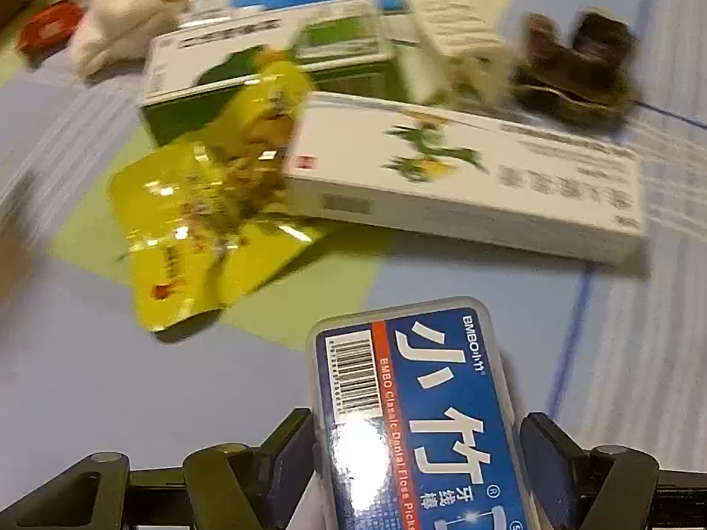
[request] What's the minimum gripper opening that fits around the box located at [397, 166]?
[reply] ~44 millimeters
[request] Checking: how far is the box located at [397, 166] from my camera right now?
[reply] ~184 millimeters
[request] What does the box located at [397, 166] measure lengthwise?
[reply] ~124 millimeters
